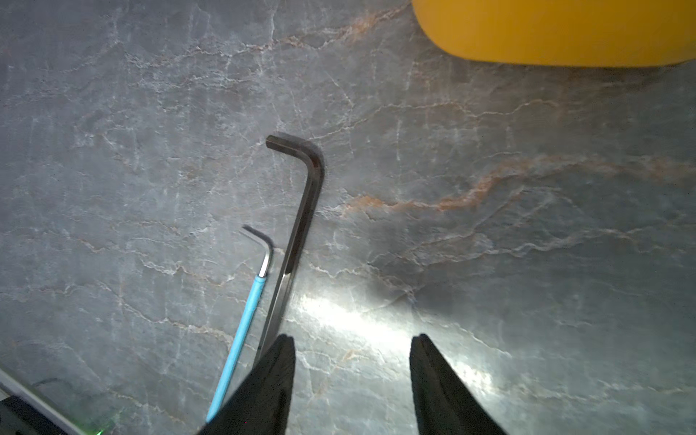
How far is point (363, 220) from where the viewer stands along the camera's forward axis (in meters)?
0.15

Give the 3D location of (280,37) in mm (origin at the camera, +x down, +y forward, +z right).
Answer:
(-107, 160, -44)

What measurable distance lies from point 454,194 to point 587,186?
61 mm

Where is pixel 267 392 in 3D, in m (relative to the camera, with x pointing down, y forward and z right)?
(0.046, 0.068, -0.022)

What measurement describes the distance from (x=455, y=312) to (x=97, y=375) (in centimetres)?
29.3

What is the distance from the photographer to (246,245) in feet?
0.55

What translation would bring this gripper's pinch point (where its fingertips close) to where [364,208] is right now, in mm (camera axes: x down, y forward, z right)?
(-54, 52, 10)

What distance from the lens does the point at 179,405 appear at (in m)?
0.18

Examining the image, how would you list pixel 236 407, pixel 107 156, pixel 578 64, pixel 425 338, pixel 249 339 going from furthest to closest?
1. pixel 107 156
2. pixel 249 339
3. pixel 578 64
4. pixel 425 338
5. pixel 236 407

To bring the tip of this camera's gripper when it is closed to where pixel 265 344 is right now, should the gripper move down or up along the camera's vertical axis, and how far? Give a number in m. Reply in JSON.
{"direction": "down", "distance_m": 0.029}

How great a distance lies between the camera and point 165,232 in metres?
0.19

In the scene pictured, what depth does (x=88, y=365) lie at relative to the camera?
0.690 feet

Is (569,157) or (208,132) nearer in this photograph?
(569,157)

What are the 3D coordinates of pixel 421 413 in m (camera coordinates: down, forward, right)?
(0.065, 0.084, 0.025)

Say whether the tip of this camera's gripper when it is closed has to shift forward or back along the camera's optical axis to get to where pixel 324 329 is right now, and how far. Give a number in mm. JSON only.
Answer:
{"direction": "forward", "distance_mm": 59}

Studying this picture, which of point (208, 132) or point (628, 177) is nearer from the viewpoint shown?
point (628, 177)

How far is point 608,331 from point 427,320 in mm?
84

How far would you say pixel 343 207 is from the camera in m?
0.15

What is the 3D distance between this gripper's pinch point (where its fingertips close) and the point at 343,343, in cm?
6.1

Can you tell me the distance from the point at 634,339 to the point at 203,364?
25.5cm

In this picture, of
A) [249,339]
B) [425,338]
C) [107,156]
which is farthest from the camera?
[107,156]

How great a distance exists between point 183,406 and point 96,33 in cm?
28.8

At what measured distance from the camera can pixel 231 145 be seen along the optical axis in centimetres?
17.0

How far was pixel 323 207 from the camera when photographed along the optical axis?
0.503 ft

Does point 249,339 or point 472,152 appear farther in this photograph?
point 249,339

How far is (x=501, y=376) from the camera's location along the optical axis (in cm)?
12.9

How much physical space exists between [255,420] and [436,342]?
0.353 ft
